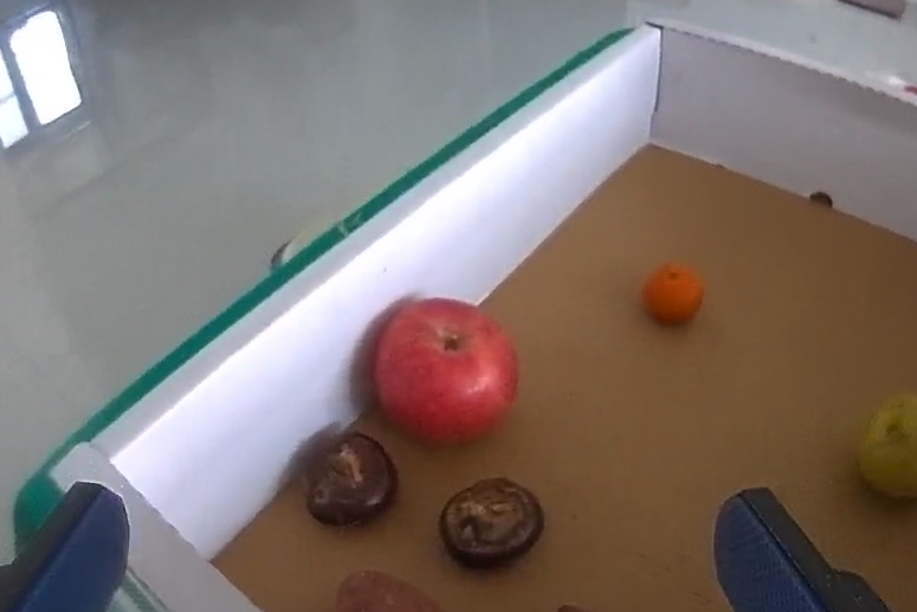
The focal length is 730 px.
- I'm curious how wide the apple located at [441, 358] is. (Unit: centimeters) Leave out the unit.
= 6.5
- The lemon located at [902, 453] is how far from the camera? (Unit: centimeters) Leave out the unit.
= 27.1
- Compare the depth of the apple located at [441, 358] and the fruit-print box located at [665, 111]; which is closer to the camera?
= apple
